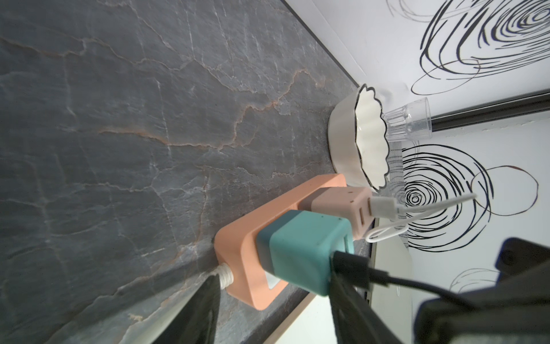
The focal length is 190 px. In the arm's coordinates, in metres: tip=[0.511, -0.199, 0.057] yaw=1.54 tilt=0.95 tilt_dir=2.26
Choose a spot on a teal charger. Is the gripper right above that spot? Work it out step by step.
Teal charger: at (300, 252)
Spot straight below the gripper: (236, 267)
Error right in the image ≈ 0.010 m
Error up in the image ≈ 0.013 m
Image right, in the arm's axes = (cos(yaw), sin(yaw)) = (cos(1.54), sin(1.54)) = (0.031, 1.000)
Image up, in the arm's axes = (-sin(yaw), cos(yaw)) = (-1.000, 0.031)
Move = error right × image right + error up × image up = 0.010 × (0.031, 1.000) + 0.013 × (-1.000, 0.031) = (-0.013, 0.010) m
Goal = tip + move = (0.511, -0.199) + (-0.013, 0.010) = (0.498, -0.189) m
Distance to move = √((-0.013)² + 0.010²) = 0.016 m
Lined up (within 0.02 m)? 0.016 < 0.02, so yes
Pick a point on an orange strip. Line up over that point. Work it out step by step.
Orange strip: at (235, 252)
Spot straight below the gripper: (236, 267)
Error right in the image ≈ -0.001 m
Error up in the image ≈ 0.007 m
Image right, in the arm's axes = (cos(yaw), sin(yaw)) = (cos(1.54), sin(1.54)) = (0.031, 1.000)
Image up, in the arm's axes = (-sin(yaw), cos(yaw)) = (-1.000, 0.031)
Move = error right × image right + error up × image up = -0.001 × (0.031, 1.000) + 0.007 × (-1.000, 0.031) = (-0.007, -0.001) m
Goal = tip + move = (0.511, -0.199) + (-0.007, -0.001) = (0.504, -0.200) m
Distance to move = √((-0.007)² + (-0.001)²) = 0.007 m
Lined up already (within 0.02 m)? 0.007 < 0.02, so yes
